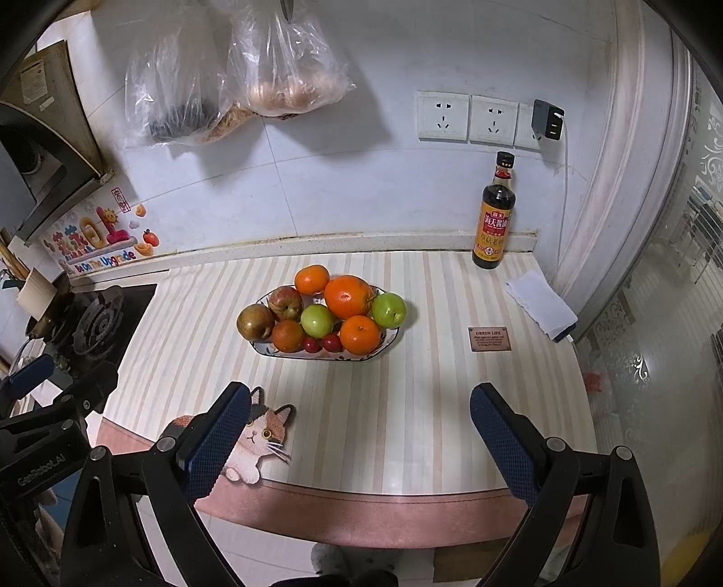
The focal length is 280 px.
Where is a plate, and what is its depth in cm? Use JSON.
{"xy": [388, 340], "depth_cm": 43.1}
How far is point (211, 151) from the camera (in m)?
0.420
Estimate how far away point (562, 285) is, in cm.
47.7
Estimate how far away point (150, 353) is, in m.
0.490
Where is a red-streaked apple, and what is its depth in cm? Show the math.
Pixel: (285, 302)
Endpoints: (268, 304), (303, 303)
Size in the image = sqrt((303 - 268)^2 + (304 - 303)^2) = 35 px
True size ≈ 5.9 cm
Depth = focal length * true size / size in the image = 280 * 5.9 / 35 = 47.2 cm
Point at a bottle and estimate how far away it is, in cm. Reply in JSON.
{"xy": [495, 216], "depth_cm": 43.5}
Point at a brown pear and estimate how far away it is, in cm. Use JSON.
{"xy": [255, 322], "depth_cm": 41.7}
